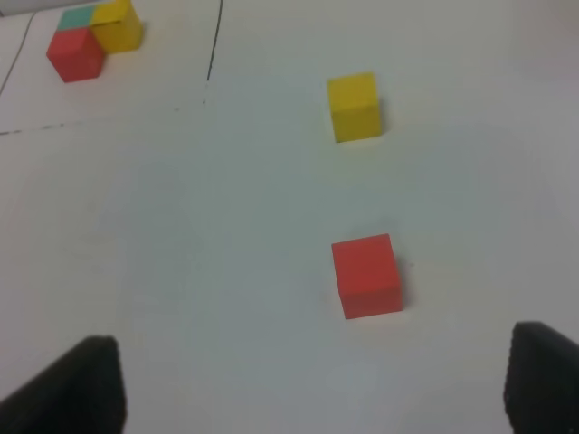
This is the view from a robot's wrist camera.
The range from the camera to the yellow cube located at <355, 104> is 45.6 cm.
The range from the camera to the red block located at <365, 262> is 37.1 cm.
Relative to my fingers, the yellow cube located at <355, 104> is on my right.
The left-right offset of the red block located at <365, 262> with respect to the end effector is 5.4 cm right.
